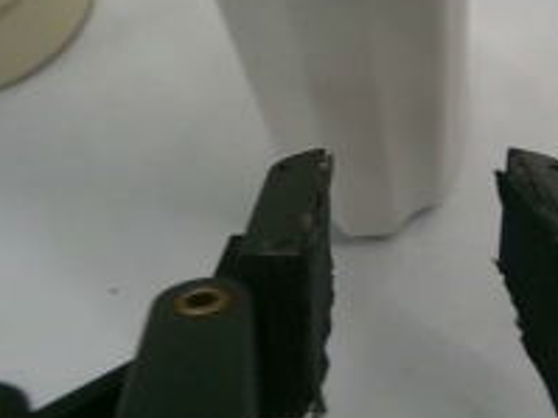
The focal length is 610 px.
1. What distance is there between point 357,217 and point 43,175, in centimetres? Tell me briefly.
Close to 10.6 centimeters.
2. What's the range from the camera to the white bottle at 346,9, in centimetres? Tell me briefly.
The depth is 10.3 centimeters.
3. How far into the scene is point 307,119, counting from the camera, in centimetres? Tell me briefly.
I'd estimate 13.1 centimeters.
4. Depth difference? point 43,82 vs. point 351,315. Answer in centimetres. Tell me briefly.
Around 6.7 centimeters, I think.
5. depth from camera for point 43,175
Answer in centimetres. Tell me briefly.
20.5 centimeters, roughly.
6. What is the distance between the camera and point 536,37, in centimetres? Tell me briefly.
Around 18.5 centimeters.
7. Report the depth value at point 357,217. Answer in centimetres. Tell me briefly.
15.9 centimeters.
